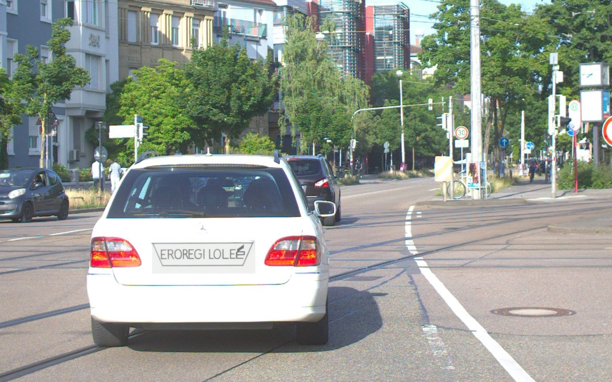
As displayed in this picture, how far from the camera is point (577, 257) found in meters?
19.9

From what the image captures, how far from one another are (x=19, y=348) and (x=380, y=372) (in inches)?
116

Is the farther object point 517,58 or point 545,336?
point 517,58

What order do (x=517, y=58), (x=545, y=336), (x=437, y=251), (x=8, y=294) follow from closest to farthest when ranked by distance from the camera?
(x=545, y=336) → (x=8, y=294) → (x=437, y=251) → (x=517, y=58)

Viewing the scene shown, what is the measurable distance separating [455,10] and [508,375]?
62.1 metres

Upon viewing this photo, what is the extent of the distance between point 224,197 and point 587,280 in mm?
7623

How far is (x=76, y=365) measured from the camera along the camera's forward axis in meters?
9.75

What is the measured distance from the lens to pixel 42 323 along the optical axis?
12.3 meters

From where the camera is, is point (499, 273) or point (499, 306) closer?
point (499, 306)

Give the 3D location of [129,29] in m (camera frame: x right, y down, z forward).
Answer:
(-10.13, -9.21, 78.94)

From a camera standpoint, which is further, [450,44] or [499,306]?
[450,44]

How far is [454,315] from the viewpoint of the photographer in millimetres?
12908

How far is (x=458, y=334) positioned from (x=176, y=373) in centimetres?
308

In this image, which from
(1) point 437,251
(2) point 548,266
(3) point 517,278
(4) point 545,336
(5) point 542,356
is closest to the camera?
(5) point 542,356

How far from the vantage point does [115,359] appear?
396 inches

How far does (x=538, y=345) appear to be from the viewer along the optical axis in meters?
10.9

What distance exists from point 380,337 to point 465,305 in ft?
8.44

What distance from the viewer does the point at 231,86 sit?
6460cm

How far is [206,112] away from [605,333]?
55.4 metres

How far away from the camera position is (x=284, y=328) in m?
9.17

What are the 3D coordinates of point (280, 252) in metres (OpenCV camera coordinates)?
(-0.17, 0.41, 9.20)

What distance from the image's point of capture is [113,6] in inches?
2909

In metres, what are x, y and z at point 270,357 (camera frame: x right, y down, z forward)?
(-0.26, 1.22, 10.18)
